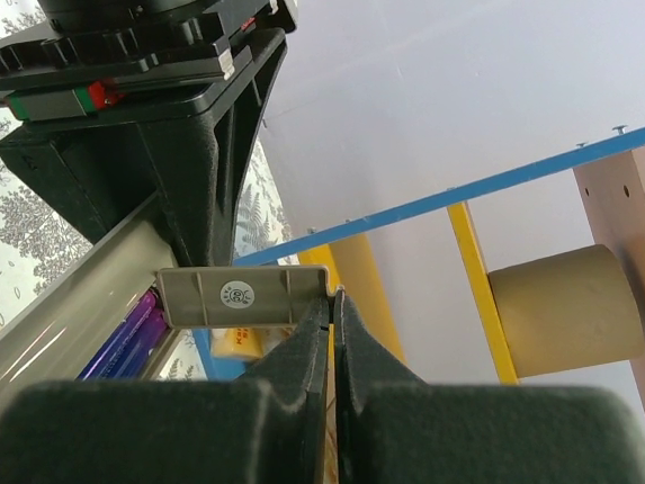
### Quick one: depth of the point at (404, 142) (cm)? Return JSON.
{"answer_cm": 67.0}

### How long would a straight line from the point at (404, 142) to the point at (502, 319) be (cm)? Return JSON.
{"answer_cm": 35.7}

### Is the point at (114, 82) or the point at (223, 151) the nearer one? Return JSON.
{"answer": "point at (114, 82)"}

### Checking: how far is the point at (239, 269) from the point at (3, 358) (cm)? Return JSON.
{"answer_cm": 6.5}

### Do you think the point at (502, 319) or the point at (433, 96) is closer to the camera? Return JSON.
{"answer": "point at (502, 319)"}

